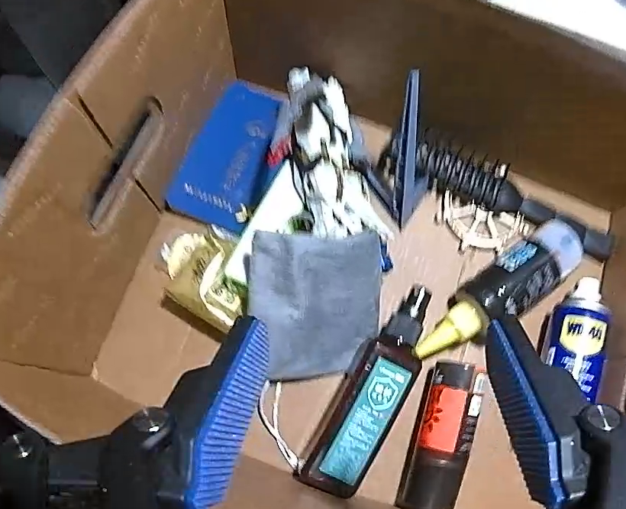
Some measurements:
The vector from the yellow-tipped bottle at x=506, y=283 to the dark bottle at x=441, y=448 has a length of 11 cm.
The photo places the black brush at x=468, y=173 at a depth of 32 cm.
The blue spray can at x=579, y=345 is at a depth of 26 cm.
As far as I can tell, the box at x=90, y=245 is 26 cm from the camera.
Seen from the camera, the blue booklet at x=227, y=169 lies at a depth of 34 cm.
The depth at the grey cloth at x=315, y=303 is 26 cm.
